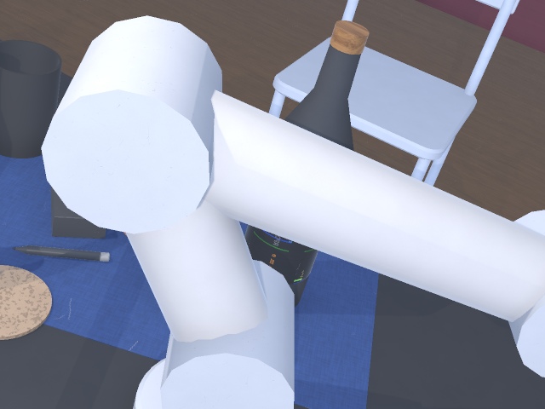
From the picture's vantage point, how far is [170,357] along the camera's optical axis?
1.880ft

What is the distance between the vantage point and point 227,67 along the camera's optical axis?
2.918m

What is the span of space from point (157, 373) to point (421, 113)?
1.394 metres

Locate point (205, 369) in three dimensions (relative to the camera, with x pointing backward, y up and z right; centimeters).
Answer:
(-55.1, -11.5, -4.7)

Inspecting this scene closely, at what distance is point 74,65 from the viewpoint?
2645 mm

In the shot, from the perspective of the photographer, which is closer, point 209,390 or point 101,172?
point 101,172

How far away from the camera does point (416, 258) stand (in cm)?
55.8

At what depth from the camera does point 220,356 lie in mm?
544

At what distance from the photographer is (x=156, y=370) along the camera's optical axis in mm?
666

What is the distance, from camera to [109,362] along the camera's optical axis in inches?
27.79

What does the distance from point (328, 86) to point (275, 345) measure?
0.241 meters

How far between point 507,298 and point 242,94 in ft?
7.366

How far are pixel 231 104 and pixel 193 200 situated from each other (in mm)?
71

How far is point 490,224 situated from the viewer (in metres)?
0.588

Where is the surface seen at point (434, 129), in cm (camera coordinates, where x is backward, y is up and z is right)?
(-187.4, 17.6, 38.4)

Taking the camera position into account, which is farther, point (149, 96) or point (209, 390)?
point (209, 390)

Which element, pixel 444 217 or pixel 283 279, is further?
pixel 283 279
